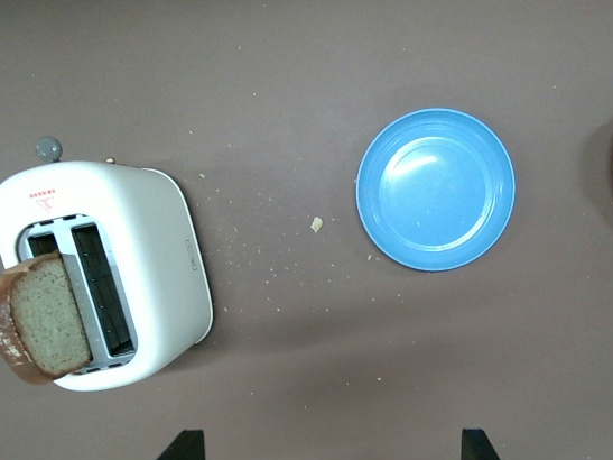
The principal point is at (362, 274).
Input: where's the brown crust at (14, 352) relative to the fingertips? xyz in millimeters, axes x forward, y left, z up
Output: [180, 268, -1]
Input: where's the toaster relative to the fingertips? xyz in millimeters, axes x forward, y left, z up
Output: [237, 219, 113]
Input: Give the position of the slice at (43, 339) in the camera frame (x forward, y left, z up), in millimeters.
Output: [367, 272, -56]
